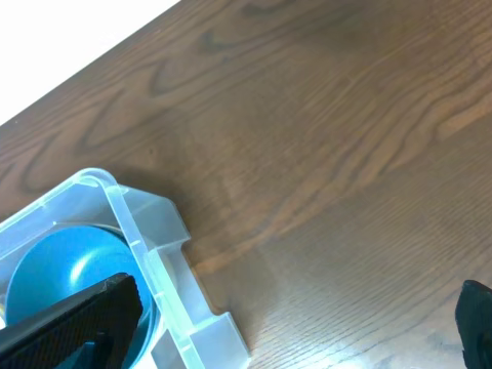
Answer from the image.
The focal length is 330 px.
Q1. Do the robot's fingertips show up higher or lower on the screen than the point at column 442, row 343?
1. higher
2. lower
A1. 1

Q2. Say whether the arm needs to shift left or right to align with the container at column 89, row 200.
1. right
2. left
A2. 2

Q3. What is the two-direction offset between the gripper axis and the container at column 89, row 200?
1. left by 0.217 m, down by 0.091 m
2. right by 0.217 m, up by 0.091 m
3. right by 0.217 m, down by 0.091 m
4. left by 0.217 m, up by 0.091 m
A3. 1

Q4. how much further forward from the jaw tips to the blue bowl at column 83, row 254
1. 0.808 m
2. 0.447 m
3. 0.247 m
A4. 3

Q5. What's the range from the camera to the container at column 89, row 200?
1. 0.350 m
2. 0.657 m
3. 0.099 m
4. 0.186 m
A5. 1

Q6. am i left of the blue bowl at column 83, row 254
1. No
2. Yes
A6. 1

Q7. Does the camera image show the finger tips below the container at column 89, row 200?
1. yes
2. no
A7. 1

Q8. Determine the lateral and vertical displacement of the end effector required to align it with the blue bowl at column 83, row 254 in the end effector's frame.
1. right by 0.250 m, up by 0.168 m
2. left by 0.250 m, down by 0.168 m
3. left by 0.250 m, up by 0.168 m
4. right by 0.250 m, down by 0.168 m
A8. 2

